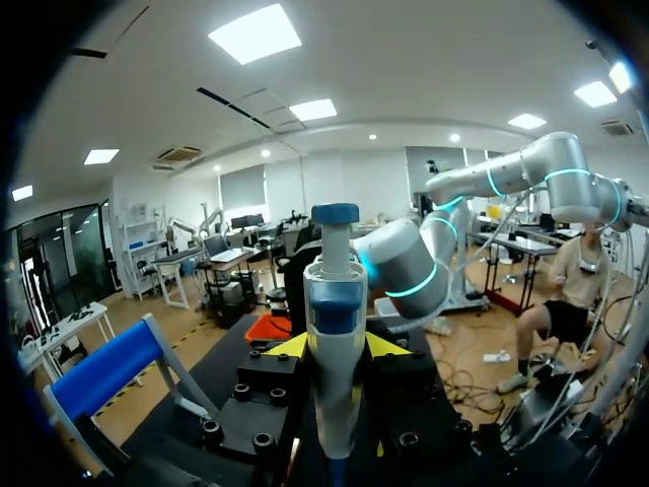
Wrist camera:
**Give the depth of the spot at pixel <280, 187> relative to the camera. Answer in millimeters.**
About 5324 mm

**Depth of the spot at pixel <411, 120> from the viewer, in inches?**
About 119.5 in

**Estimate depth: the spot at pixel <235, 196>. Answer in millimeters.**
About 5585 mm

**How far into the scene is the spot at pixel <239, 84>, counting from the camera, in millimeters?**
About 1580 mm

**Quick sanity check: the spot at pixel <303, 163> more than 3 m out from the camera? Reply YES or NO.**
YES

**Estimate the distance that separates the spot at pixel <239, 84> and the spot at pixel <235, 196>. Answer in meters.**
About 4.413 m

